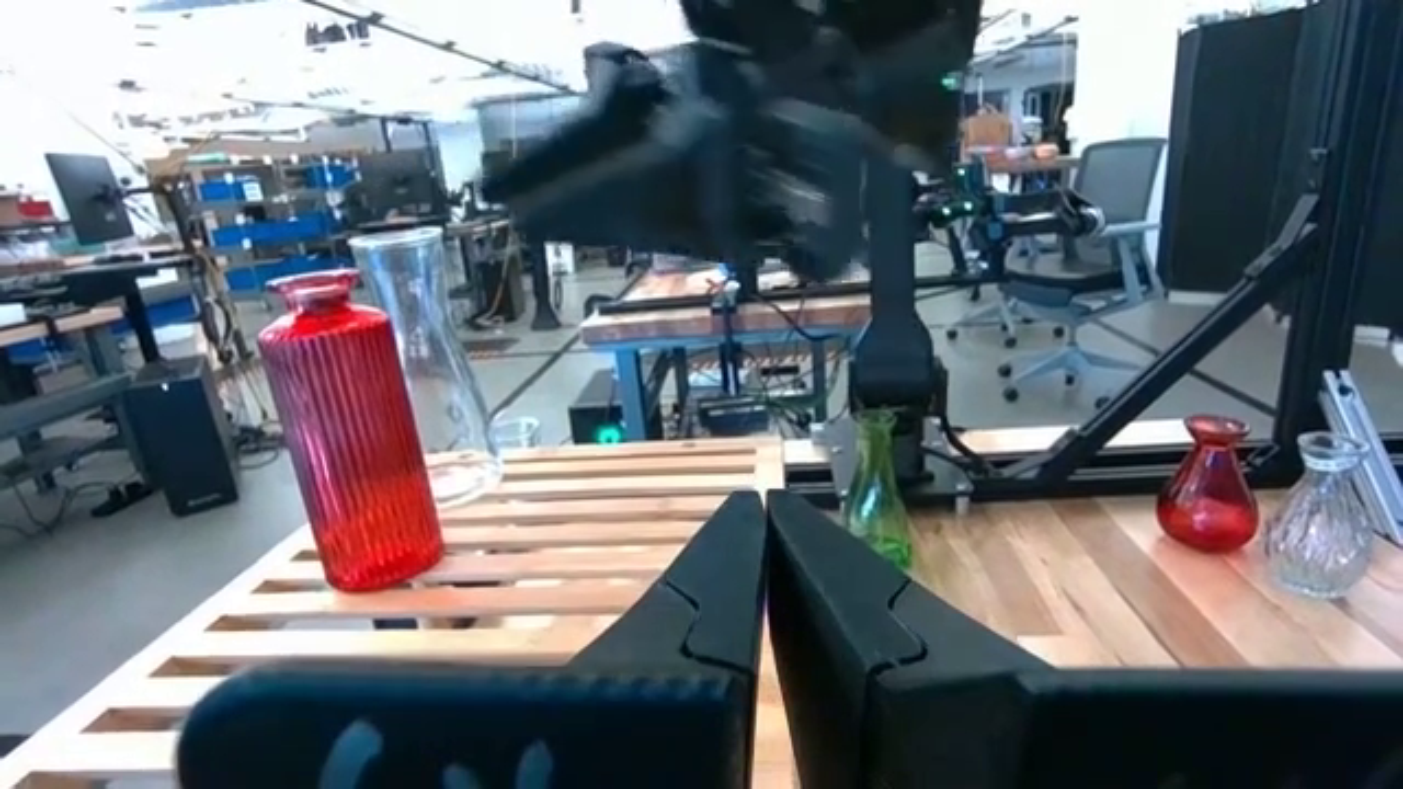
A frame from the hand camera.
(1) between the green vase @ [873, 511] and the red bottle @ [329, 342] which is further from camera
A: the green vase
B: the red bottle
Solution: A
(2) Longest visible extent of the red bottle @ [329, 342]?
A: 135mm
B: 273mm
Solution: A
